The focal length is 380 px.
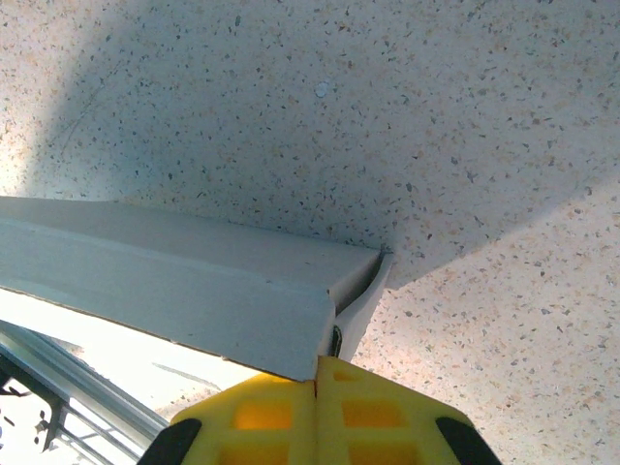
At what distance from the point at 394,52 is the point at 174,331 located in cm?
17.5

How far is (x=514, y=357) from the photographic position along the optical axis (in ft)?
0.69

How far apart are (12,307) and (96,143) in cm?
19.3

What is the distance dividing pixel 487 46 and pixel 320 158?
0.10 m

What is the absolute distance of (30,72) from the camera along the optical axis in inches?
10.71

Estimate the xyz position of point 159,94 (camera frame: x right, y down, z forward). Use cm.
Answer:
(-9.8, -9.2, 24.3)

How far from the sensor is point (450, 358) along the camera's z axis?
222 millimetres

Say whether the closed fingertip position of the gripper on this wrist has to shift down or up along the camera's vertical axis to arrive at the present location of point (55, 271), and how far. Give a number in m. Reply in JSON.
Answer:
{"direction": "up", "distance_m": 0.025}

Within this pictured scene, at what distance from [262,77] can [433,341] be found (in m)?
0.18

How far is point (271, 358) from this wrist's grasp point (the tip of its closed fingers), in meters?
0.02

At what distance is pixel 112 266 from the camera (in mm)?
102

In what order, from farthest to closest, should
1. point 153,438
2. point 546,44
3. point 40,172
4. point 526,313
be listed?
point 153,438
point 40,172
point 526,313
point 546,44

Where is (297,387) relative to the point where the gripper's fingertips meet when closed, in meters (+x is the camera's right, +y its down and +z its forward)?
(-0.004, -0.005, -0.018)

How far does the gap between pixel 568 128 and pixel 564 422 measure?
16.0 centimetres

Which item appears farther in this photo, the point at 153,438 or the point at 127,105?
the point at 153,438

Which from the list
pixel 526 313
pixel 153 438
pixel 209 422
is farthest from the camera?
pixel 153 438

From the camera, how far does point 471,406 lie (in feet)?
0.74

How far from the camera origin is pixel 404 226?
213mm

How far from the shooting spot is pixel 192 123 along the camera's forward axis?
240 mm

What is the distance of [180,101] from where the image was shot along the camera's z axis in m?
0.24

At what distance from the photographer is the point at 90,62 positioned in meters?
0.25

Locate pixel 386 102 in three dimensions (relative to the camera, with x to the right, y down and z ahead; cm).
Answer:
(4.0, -7.2, 20.2)

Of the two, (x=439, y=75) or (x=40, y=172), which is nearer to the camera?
(x=439, y=75)

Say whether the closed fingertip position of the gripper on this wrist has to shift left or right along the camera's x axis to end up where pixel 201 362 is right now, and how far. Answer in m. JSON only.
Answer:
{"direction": "left", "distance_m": 0.027}

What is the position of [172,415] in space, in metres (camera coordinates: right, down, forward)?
(-0.113, 0.145, 0.306)

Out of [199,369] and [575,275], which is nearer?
[199,369]

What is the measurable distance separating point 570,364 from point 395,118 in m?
0.16
